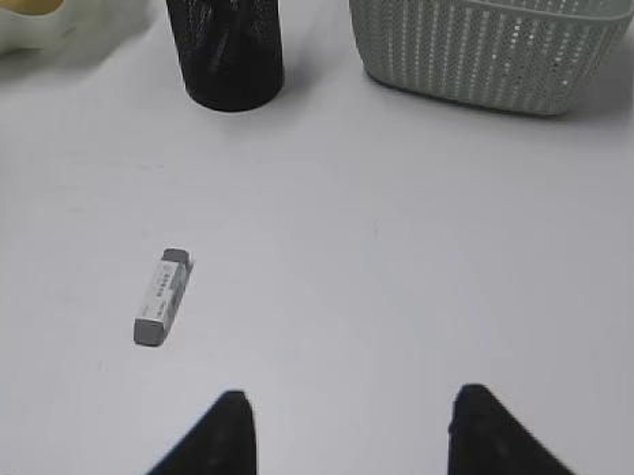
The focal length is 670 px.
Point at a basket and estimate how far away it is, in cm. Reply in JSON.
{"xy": [513, 55], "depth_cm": 44.8}
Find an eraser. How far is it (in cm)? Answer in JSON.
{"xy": [161, 300], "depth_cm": 37.9}
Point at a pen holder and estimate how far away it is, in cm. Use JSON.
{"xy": [228, 40], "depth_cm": 45.0}
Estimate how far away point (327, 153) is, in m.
0.466
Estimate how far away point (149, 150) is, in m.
0.463
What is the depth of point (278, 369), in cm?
36.7
